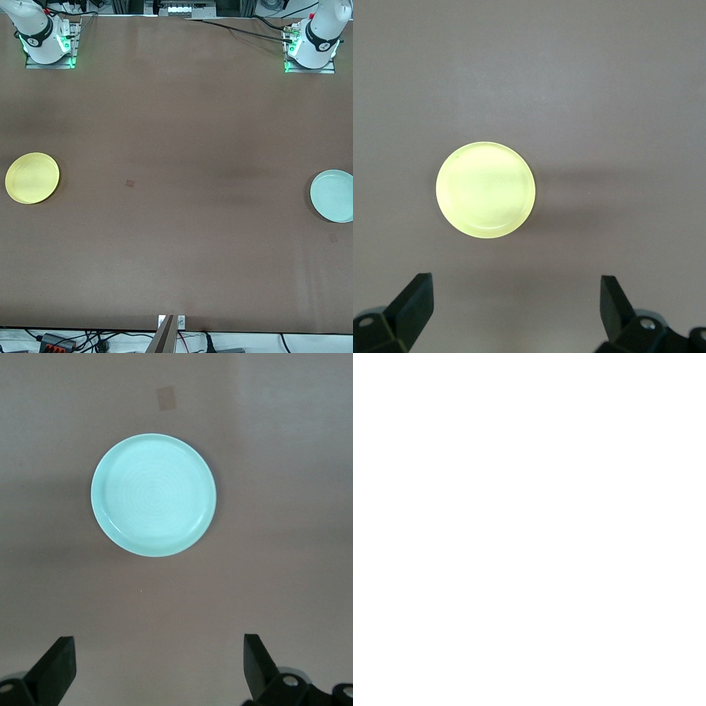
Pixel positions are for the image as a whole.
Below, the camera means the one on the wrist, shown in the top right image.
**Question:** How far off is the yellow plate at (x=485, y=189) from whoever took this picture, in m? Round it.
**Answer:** 0.55

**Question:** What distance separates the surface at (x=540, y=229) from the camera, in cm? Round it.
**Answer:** 56

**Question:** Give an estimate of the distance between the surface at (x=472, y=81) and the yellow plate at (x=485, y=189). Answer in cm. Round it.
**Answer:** 20

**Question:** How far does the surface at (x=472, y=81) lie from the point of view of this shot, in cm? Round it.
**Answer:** 52

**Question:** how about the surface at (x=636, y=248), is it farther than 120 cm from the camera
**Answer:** No.

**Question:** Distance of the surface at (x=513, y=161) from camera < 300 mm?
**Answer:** No.

